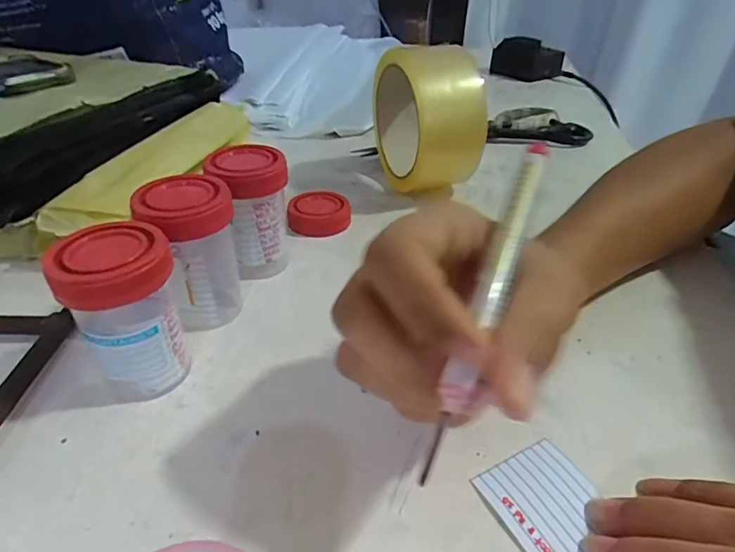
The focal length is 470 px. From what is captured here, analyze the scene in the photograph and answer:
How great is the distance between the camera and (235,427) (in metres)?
0.19

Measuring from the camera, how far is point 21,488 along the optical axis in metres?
0.17

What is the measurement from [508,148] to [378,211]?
186 millimetres

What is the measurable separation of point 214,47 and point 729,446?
559mm

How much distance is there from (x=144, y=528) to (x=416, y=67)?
29.4 centimetres

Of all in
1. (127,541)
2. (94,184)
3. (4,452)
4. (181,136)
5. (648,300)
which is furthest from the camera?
(181,136)

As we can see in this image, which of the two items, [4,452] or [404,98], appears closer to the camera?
[4,452]

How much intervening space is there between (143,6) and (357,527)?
0.49m

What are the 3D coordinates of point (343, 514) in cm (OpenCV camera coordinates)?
(-0.8, 8.3, 16.5)

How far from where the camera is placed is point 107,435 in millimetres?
190

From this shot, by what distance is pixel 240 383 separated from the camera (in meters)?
0.21

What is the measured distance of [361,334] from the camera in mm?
140

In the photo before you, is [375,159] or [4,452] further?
[375,159]

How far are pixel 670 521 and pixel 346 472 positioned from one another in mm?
106

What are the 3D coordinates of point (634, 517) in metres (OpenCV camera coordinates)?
(0.086, 0.078, 0.152)

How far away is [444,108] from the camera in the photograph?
326mm

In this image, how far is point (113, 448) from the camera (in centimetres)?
18.6

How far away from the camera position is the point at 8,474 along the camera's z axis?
0.577 ft

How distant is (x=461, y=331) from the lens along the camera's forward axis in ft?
0.40

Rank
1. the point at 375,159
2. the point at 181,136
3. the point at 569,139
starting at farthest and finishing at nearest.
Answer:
the point at 569,139 > the point at 375,159 > the point at 181,136

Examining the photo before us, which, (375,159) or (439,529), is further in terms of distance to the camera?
(375,159)

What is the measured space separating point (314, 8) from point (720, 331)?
1324mm

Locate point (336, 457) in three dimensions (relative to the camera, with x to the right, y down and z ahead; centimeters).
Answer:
(-1.2, 7.0, 18.3)
